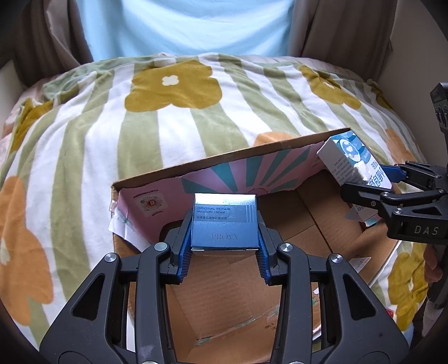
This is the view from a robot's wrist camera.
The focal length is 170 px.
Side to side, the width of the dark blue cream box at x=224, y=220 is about 3.6 cm.
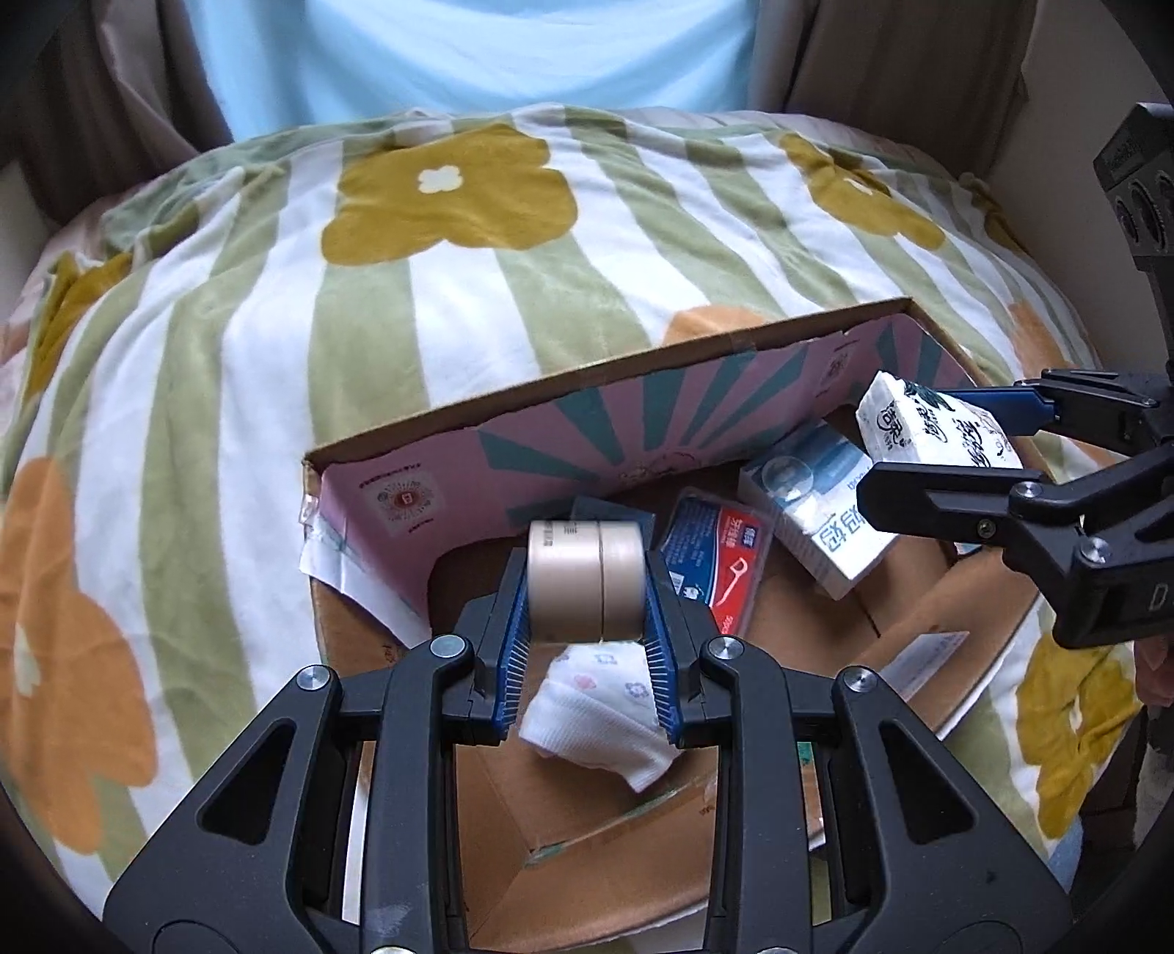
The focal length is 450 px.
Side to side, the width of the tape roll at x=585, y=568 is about 2.8 cm.
